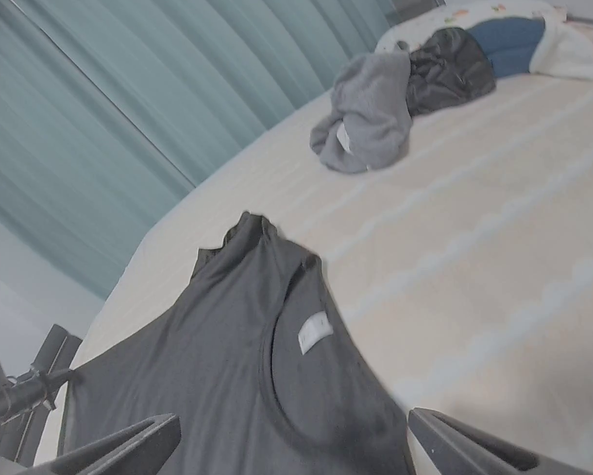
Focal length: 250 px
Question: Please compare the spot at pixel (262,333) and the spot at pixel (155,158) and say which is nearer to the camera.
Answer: spot at pixel (262,333)

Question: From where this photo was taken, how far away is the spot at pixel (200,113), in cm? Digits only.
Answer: 135.2

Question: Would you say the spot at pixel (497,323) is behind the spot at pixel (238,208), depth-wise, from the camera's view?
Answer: Nope.

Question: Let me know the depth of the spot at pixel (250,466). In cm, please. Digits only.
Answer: 12.5

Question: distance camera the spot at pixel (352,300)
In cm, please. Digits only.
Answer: 20.0

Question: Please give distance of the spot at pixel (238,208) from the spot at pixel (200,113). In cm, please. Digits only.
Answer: 111.7

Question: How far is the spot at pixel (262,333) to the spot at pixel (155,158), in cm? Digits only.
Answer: 162.5

